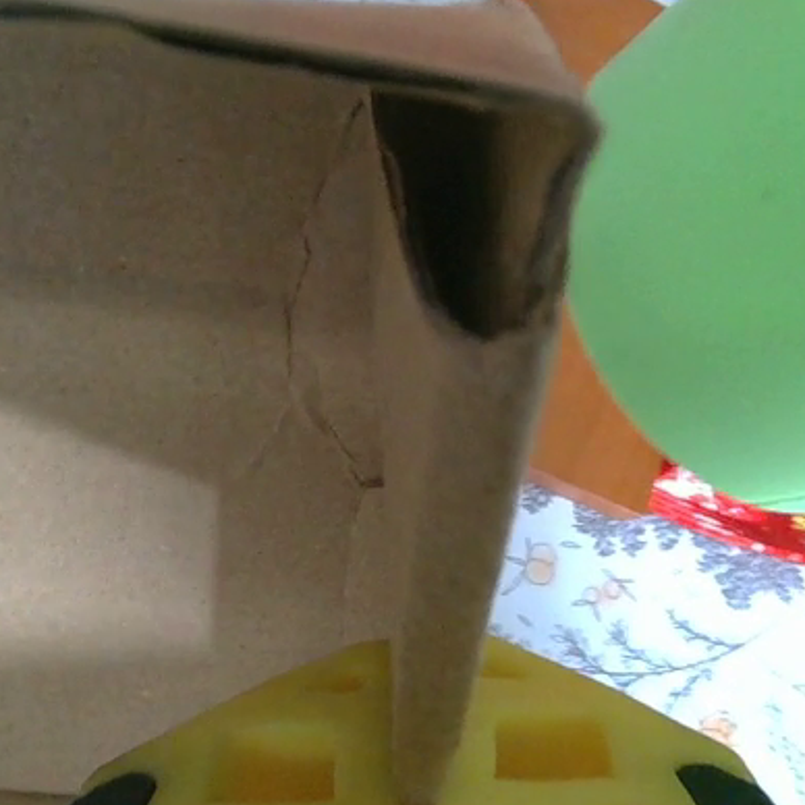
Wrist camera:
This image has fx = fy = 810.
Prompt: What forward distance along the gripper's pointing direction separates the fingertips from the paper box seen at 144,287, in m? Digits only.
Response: 0.037

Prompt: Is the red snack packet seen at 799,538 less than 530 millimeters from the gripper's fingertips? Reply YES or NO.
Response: YES.

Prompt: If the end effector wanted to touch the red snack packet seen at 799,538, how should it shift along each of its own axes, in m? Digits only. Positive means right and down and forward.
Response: (0.154, 0.119, 0.185)

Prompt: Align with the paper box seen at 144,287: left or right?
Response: left

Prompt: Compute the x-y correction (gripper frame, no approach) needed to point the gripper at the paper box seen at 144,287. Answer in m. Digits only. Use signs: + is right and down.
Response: (-0.036, -0.035)

